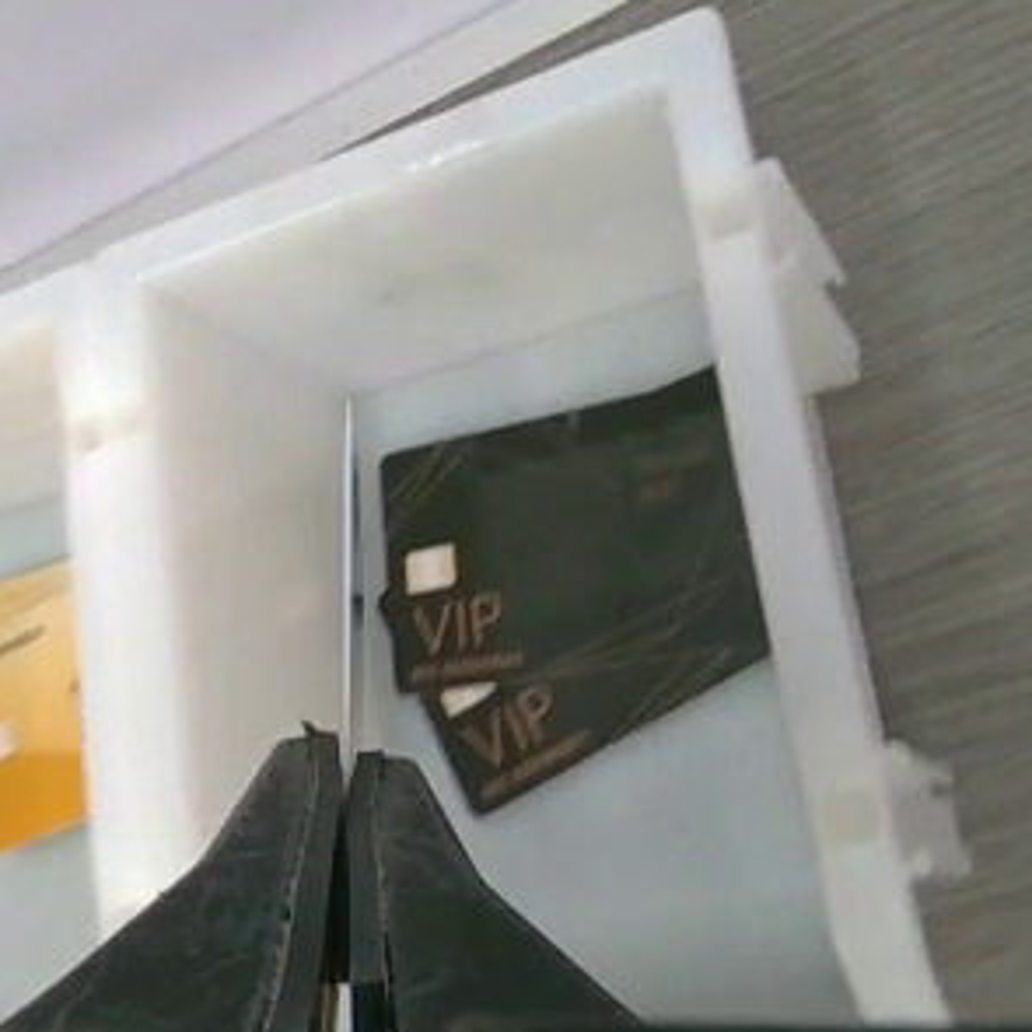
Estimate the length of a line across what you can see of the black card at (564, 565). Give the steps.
Physical size ≈ 6.7 cm
Edges: (528, 426), (611, 744)
Size in the image = sqrt((611 - 528)^2 + (744 - 426)^2) = 329 px
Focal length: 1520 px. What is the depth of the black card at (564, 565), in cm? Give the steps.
Depth = focal length * physical size / size in the image = 1520 * 6.7 / 329 = 31.0 cm
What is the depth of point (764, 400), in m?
0.215
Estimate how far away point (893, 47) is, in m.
0.294
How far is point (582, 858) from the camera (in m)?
0.294
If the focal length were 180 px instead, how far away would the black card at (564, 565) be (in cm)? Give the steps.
Depth = focal length * physical size / size in the image = 180 * 6.7 / 329 = 3.7 cm
